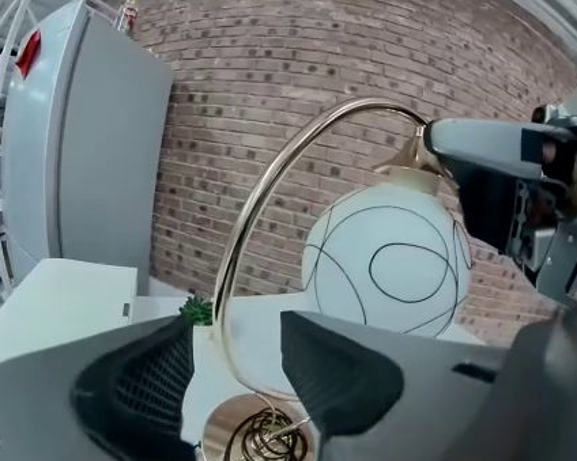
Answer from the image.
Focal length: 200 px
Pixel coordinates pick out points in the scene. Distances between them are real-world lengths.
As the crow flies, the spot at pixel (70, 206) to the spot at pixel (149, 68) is 24.2 inches.
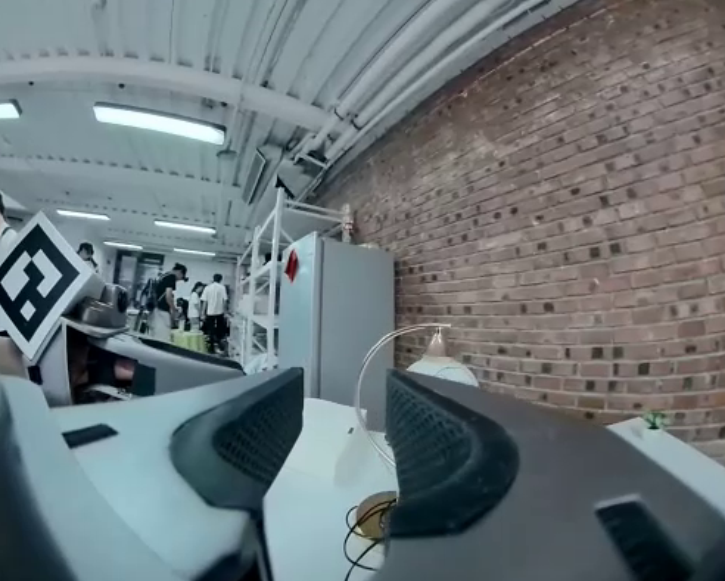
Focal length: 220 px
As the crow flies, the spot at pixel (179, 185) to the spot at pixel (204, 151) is 37.4 inches.
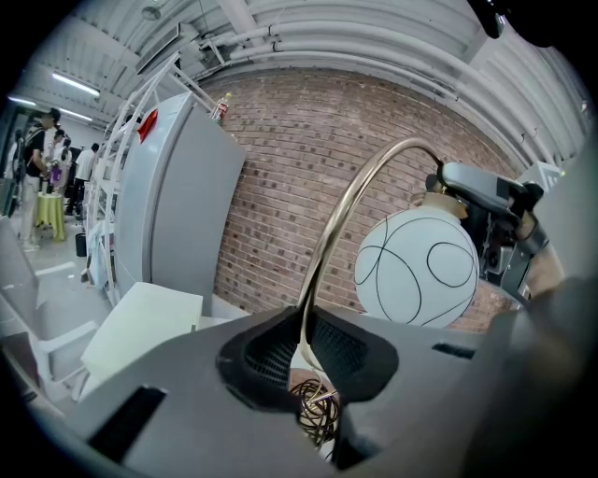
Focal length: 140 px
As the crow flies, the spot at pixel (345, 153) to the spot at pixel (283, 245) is 28.5 inches.
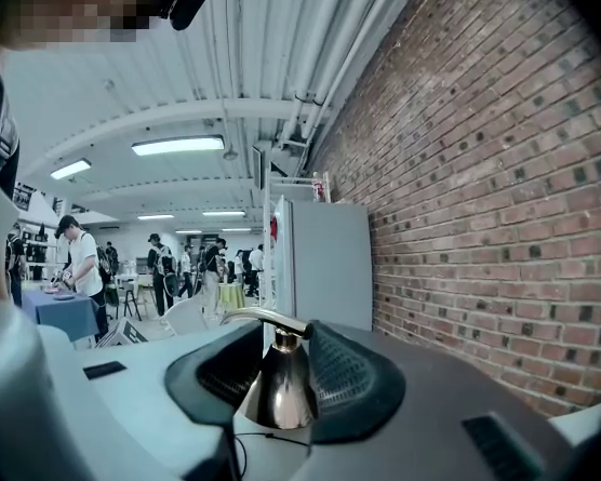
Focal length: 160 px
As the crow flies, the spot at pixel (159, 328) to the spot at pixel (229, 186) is 127.7 inches.
